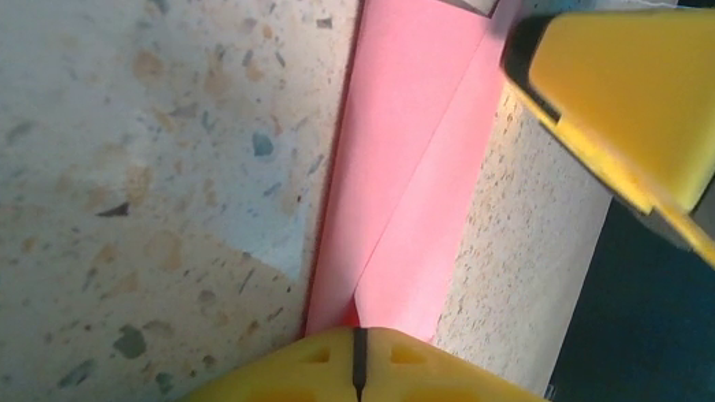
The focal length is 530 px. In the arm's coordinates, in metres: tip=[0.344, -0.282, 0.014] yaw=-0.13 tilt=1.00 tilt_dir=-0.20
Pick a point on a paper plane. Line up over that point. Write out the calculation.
Paper plane: pixel (409, 148)
Spot straight below the gripper: (327, 338)
Error right in the image ≈ 0.022 m
Error up in the image ≈ 0.030 m
Image right, in the arm's axes = (cos(yaw), sin(yaw)) = (cos(-0.13), sin(-0.13)) = (0.992, -0.130)
Image up, in the arm's axes = (-sin(yaw), cos(yaw)) = (0.130, 0.992)
Move = error right × image right + error up × image up = 0.022 × (0.992, -0.130) + 0.030 × (0.130, 0.992) = (0.026, 0.027) m
Goal = tip + move = (0.344, -0.282) + (0.026, 0.027) = (0.370, -0.255) m
Distance to move = √(0.026² + 0.027²) = 0.037 m
Lined up already (within 0.02 m)? 0.037 ≥ 0.02, so no
